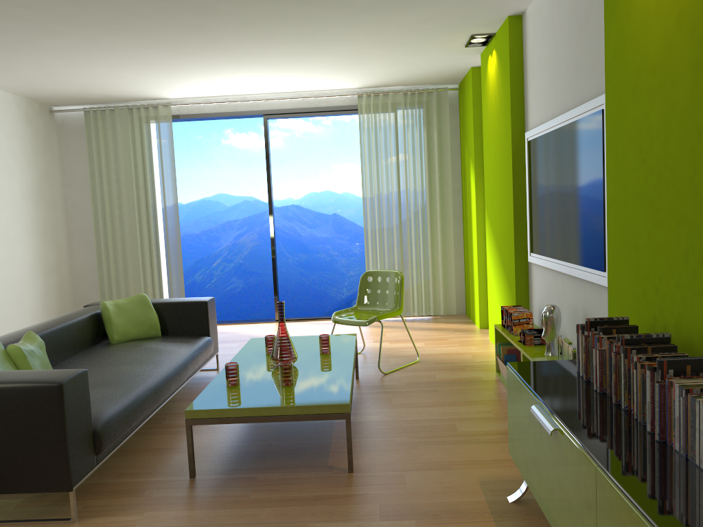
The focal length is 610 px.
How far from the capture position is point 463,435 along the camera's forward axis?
3393mm

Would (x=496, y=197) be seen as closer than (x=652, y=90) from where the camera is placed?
No

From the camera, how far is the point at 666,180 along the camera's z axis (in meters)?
2.20

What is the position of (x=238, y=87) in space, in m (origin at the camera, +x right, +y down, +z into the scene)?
(-1.20, -1.86, 6.45)

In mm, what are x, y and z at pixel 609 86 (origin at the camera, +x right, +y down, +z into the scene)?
(1132, -777, 2667)

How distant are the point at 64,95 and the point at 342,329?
385cm

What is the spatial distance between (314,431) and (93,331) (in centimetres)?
200

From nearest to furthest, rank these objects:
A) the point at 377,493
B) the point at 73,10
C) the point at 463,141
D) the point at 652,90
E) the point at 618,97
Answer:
the point at 652,90, the point at 618,97, the point at 377,493, the point at 73,10, the point at 463,141

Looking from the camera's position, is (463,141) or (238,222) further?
(238,222)

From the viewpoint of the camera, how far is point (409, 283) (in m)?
6.99

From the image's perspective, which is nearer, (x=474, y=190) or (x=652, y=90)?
(x=652, y=90)

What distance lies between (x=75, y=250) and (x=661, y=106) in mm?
6677

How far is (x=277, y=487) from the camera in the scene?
9.38 ft

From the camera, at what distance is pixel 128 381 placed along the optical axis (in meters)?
3.51

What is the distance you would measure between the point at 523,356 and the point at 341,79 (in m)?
3.75

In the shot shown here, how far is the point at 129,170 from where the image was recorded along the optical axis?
275 inches

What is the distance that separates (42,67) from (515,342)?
4.52m

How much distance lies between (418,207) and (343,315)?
2.35 metres

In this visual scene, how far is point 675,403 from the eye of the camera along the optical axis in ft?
5.41

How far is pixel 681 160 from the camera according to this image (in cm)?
209

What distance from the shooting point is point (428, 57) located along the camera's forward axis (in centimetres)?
555

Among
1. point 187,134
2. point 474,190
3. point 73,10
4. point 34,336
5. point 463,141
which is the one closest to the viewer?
point 34,336

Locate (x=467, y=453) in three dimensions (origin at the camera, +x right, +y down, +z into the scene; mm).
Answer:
(601, 981, 3146)
